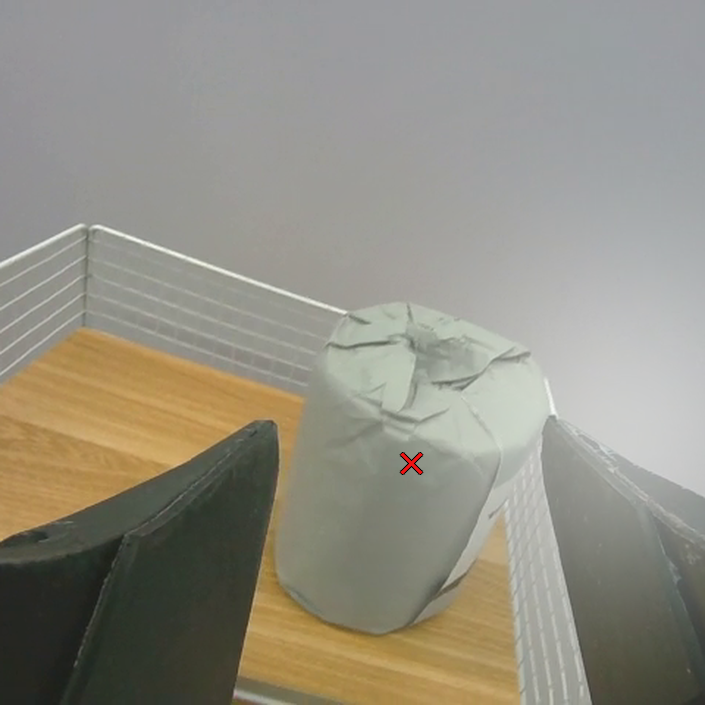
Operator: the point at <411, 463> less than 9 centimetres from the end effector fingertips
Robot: yes
